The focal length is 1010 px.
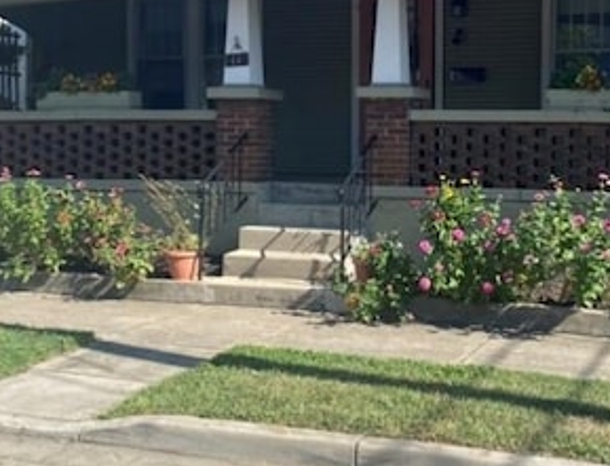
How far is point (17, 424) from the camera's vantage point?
628 cm

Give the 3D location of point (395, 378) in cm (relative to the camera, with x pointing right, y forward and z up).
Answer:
(60, 670, -95)

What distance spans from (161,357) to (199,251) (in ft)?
8.98

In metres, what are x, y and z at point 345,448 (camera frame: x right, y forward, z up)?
(0.22, 5.48, -1.14)

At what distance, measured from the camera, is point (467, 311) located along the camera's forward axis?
8.62m

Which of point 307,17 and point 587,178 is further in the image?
point 307,17

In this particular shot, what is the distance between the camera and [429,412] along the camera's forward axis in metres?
5.95

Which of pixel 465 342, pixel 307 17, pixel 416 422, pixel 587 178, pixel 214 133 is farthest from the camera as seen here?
pixel 307 17

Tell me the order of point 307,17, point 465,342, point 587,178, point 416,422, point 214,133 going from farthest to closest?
point 307,17
point 214,133
point 587,178
point 465,342
point 416,422

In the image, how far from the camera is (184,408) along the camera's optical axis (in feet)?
20.3

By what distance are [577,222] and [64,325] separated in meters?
4.38

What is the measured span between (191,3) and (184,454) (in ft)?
30.6

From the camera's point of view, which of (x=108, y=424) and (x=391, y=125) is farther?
(x=391, y=125)

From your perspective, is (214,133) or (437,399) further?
(214,133)

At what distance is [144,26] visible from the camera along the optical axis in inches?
570

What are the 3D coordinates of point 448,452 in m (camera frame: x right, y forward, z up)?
(0.75, 5.30, -1.14)

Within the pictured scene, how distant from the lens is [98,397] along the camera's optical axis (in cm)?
671

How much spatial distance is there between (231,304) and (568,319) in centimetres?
319

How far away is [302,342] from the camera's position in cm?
800

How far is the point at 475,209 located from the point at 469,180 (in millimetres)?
1115

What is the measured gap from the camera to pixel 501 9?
12.4 m

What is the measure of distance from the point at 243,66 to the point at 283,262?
224cm

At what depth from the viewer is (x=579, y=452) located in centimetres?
523
